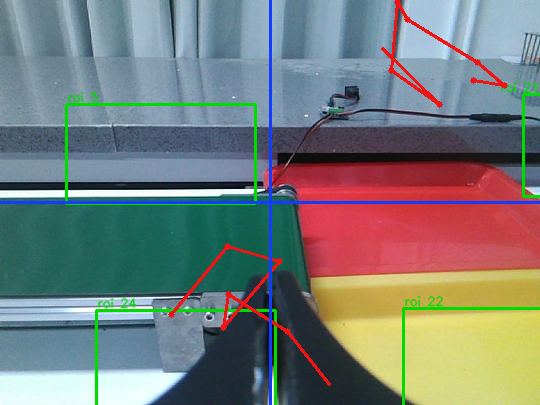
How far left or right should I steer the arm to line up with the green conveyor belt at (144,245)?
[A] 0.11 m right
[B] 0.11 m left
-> B
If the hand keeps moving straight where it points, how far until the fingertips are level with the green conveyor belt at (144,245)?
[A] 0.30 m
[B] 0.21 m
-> B
